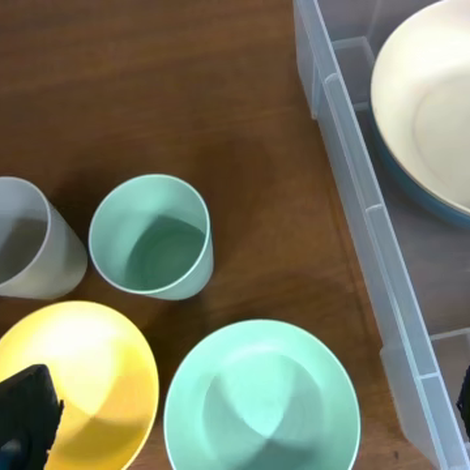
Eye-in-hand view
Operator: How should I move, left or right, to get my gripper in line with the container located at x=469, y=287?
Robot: right
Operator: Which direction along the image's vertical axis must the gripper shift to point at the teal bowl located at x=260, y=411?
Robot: down
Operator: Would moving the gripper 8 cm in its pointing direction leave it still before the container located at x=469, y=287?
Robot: yes
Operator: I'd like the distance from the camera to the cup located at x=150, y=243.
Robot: approx. 34 cm
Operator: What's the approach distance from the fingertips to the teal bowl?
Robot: approx. 14 cm
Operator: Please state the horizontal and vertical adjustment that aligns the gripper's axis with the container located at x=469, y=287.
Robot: right by 16 cm, down by 11 cm
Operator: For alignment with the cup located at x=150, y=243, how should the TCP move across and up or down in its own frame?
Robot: left by 9 cm, down by 8 cm
